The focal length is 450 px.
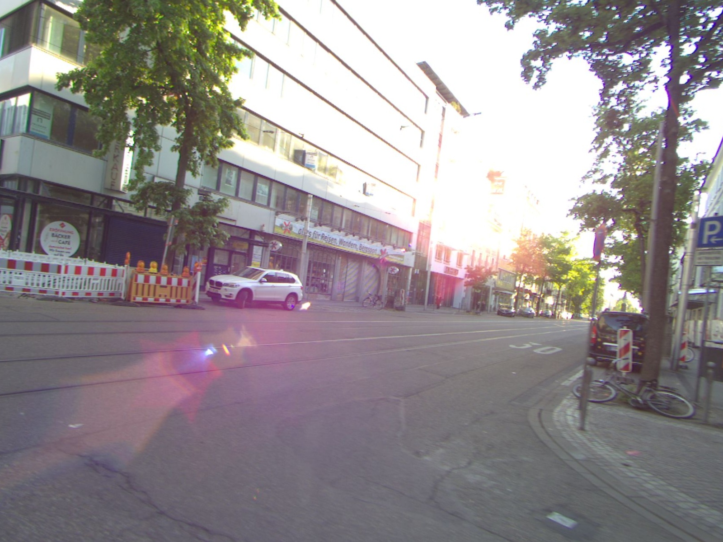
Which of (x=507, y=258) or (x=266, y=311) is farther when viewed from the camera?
(x=507, y=258)

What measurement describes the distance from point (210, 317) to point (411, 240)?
3036 cm

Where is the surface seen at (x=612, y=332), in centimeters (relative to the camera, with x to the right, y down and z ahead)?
(773, 182, 1393)

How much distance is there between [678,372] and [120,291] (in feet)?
61.4

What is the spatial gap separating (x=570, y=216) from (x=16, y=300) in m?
24.6

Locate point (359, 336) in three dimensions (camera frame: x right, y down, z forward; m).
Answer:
(-0.05, 1.88, 13.19)

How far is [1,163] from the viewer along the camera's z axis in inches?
635

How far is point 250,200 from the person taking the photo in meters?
25.5

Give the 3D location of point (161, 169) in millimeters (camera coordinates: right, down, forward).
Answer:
(-9043, -4425, 19925)

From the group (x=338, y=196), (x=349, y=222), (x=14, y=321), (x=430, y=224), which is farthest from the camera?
(x=430, y=224)

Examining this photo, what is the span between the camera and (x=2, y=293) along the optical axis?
1353 centimetres

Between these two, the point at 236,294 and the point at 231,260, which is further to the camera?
the point at 231,260

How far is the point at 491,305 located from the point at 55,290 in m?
59.6

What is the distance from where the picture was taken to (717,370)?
7.85m

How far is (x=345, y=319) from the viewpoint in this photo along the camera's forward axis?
19447 millimetres

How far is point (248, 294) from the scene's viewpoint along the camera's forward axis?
728 inches

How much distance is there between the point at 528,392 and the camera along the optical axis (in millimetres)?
8350

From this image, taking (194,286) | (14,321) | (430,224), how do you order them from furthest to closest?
(430,224) → (194,286) → (14,321)

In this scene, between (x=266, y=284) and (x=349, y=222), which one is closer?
(x=266, y=284)

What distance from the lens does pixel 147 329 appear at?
9.33m

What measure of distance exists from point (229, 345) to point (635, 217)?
2534 cm

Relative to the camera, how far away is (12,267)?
12.2 metres

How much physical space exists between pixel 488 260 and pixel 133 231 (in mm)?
51389
